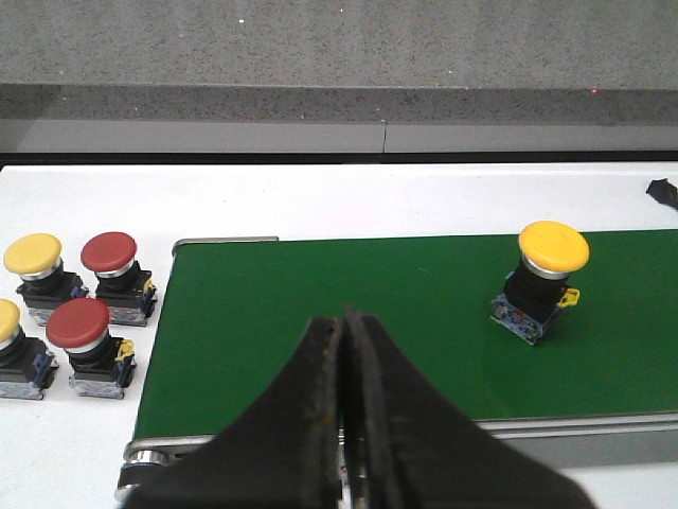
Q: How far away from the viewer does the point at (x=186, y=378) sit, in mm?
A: Maybe 313mm.
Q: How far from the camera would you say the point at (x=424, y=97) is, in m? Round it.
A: Estimated at 0.52m.
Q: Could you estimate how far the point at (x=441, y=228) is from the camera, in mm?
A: Approximately 511mm.
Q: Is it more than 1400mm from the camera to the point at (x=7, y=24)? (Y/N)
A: N
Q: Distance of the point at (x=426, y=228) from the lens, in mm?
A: Somewhere near 511mm.
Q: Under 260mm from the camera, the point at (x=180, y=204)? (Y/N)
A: N
